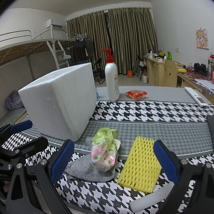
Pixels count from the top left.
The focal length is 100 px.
nearest pick (the blocky white styrofoam box at pixel 59,103, the surface at 152,88) = The blocky white styrofoam box at pixel 59,103
nearest pick (the fuzzy grey sock at pixel 88,171, the surface at 146,57) = The fuzzy grey sock at pixel 88,171
nearest pick (the crinkly floral plastic packet at pixel 105,149, the desk at pixel 146,112) = The crinkly floral plastic packet
nearest pick (the surface at 157,30, the surface at 86,196) = The surface at 86,196
nearest pick (the surface at 143,156, the surface at 36,170) = The surface at 36,170
